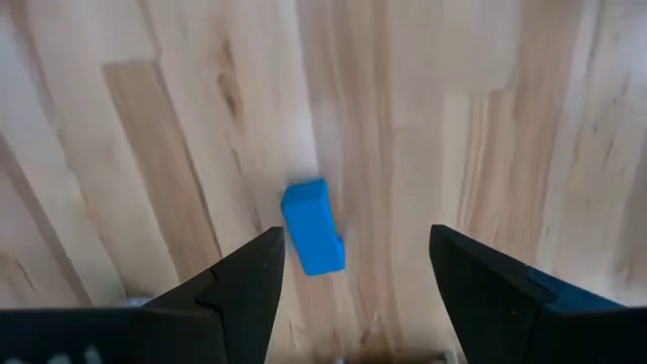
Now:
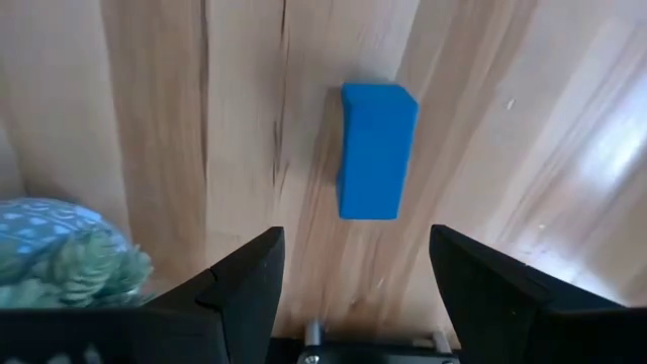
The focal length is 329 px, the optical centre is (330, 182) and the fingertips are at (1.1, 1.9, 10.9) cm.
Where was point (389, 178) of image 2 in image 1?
[327, 242]
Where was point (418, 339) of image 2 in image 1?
[432, 360]
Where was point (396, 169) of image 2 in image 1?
[328, 235]
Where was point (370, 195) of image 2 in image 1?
[319, 256]
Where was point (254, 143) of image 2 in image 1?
[245, 236]
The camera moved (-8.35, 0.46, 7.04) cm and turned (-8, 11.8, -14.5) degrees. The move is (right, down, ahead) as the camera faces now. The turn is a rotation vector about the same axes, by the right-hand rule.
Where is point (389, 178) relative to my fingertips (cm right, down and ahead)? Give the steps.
Same point in image 1: (327, 242)
Lens distortion: small
With the camera's turn undone = (327, 242) rotated by (8, -11.8, 14.5) degrees = (250, 185)
Parallax in x = 250 − 389 = -139 px
Pixels from centre = 250 − 330 = -80 px
Depth = (focal length × move right − pixels from centre × move ahead) / parallax = (329 × (-8.35) − (-80) × 7.04) / (-139) = (-2747.15 − (-563.2)) / (-139) = -2183.95 / (-139) = 15.7 cm
Right of the camera = (x − centre x) × depth / focal length = (389 − 330) × 15.7 / 329 = 2.8 cm
Down from the camera = (y − centre y) × depth / focal length = (178 − 182) × 15.7 / 329 = -0.2 cm
From the fingertips = (right, down, depth) − fingertips = (2.8, -0.2, 15.7) − (1.1, 1.9, 10.9) = (1.7, -2.1, 4.8) cm
Is that point where the fingertips would close? no
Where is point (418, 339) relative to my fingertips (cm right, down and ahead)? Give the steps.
Same point in image 1: (432, 360)
Lens distortion: small
With the camera's turn undone = (432, 360) rotated by (8, -11.8, 14.5) degrees = (320, 310)
Parallax in x = 320 − 418 = -98 px
Pixels from centre = 320 − 330 = -10 px
Depth = (focal length × move right − pixels from centre × move ahead) / parallax = (329 × (-8.35) − (-10) × 7.04) / (-98) = (-2747.15 − (-70.4)) / (-98) = -2676.75 / (-98) = 27.3 cm
Right of the camera = (x − centre x) × depth / focal length = (418 − 330) × 27.3 / 329 = 7.3 cm
Down from the camera = (y − centre y) × depth / focal length = (339 − 182) × 27.3 / 329 = 13.0 cm
From the fingertips = (right, down, depth) − fingertips = (7.3, 13.0, 27.3) − (1.1, 1.9, 10.9) = (6.2, 11.1, 16.4) cm
Is that point where the fingertips would close? no
